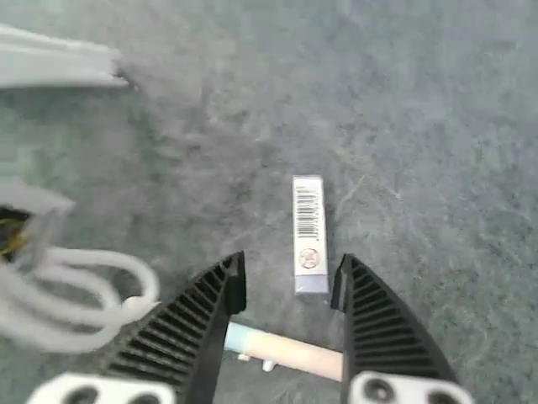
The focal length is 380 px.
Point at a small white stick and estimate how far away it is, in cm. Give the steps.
Pixel: (308, 236)
Endpoints: (306, 175), (312, 293)
Apparent span = √((312 - 306)² + (293 - 175)²) = 118 px
Real span ≈ 6.4 cm
Depth = focal length × real span / apparent span = 380 × 6.4 / 118 = 20.6 cm
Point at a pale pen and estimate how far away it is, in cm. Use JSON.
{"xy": [286, 352], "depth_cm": 18.2}
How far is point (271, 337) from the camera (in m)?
0.184
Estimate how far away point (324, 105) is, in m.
0.234
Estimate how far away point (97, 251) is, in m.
0.192
